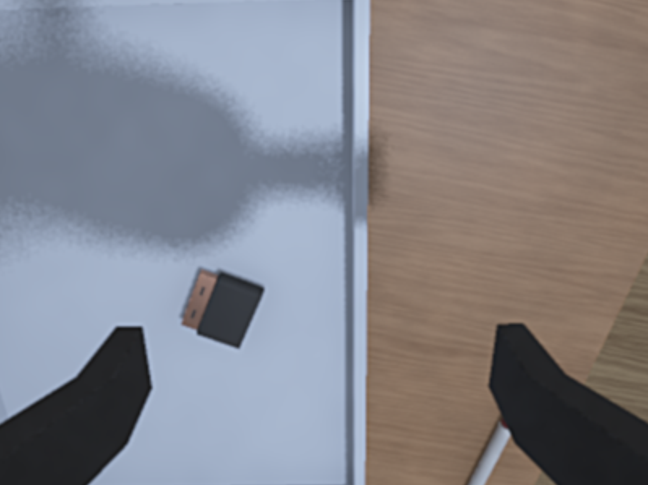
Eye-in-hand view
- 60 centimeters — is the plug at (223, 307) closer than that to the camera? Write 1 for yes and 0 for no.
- 1
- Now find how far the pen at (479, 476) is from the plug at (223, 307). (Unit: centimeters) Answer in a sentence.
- The actual distance between the plug at (223, 307) and the pen at (479, 476) is close to 18.2 centimeters.
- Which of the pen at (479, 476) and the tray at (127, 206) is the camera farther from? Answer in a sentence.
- Comparing the tray at (127, 206) and the pen at (479, 476), the more distant object is the pen.
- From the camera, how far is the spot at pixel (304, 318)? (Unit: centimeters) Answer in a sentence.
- The spot at pixel (304, 318) appears at a camera distance of 27.8 centimeters.
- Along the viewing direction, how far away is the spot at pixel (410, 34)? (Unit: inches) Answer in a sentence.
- The spot at pixel (410, 34) lies at roughly 8.9 inches from the camera.
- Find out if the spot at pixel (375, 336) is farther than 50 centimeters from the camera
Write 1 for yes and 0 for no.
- 0
